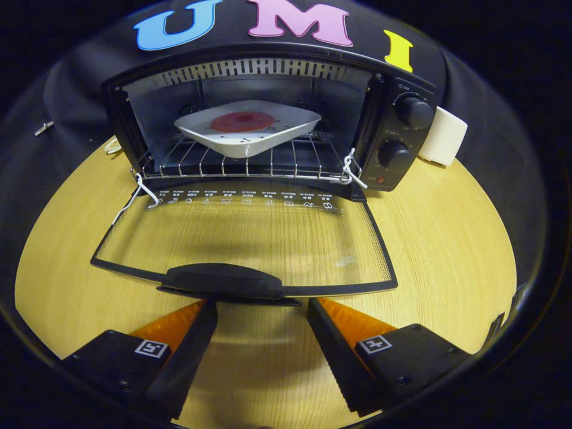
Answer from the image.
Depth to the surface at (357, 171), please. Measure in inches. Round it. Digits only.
8
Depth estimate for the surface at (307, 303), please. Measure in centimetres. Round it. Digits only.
15
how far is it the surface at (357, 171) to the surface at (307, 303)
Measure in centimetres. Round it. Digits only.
16
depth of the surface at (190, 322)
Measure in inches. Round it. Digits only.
4
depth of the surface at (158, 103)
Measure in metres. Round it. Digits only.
0.17
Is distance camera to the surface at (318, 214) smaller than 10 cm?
No
